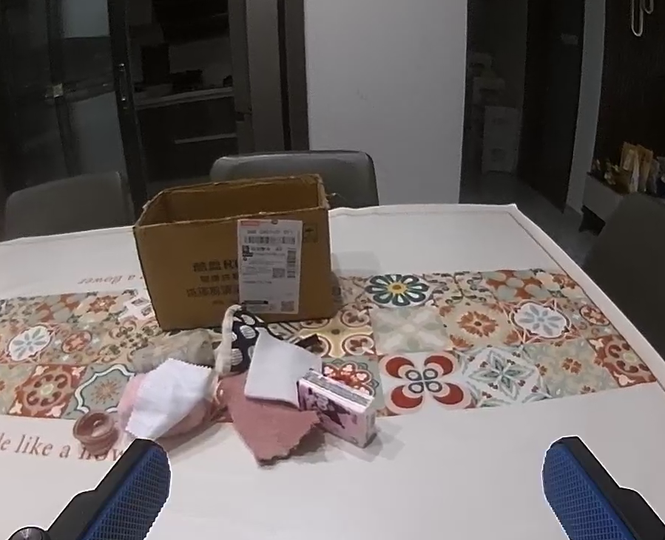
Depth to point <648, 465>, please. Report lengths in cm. approximately 33 centimetres
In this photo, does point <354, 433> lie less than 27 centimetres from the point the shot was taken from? no
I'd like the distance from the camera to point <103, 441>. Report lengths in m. approximately 0.39 metres
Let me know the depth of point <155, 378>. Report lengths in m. approximately 0.40 metres
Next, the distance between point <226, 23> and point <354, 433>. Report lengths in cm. approximately 375 centimetres
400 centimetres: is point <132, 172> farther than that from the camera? no
